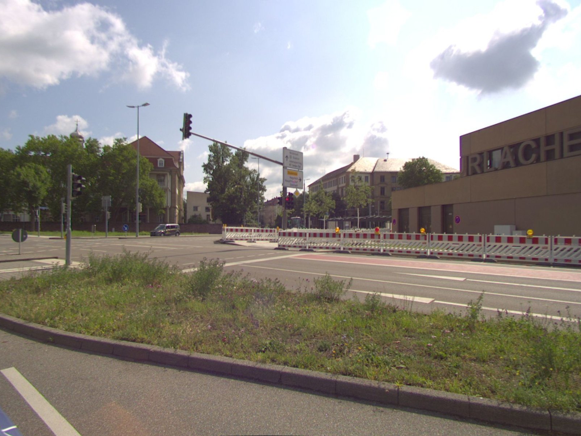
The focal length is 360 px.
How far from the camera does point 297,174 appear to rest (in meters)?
23.4

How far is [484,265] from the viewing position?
41.5 feet

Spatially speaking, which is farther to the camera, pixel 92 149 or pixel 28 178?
pixel 92 149

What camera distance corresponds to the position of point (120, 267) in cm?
854

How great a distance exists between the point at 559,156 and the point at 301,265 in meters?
15.8

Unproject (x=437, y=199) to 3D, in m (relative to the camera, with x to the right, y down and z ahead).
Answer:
(11.26, -1.36, 28.82)

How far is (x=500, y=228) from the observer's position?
22.5 metres

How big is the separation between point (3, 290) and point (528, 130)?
81.2 feet

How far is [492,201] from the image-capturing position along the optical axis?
23773mm

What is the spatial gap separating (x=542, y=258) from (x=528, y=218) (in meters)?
8.38

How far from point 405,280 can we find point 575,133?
1565 cm

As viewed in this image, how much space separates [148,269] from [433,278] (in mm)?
7219

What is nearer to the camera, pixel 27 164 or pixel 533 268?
pixel 533 268

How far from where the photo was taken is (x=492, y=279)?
9.71 m

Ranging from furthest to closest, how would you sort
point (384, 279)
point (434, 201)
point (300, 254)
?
point (434, 201) → point (300, 254) → point (384, 279)

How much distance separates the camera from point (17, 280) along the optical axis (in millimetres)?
8254

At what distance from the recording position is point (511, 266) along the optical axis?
12717 millimetres

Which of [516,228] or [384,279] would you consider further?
[516,228]

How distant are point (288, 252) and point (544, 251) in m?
12.7

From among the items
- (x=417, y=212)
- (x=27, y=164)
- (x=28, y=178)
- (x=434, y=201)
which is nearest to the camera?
(x=434, y=201)

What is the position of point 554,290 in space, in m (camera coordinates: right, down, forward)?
(5.66, 1.52, 8.21)

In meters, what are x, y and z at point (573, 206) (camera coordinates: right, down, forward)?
(13.97, -0.54, 18.89)

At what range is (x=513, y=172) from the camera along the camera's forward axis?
22.3 meters
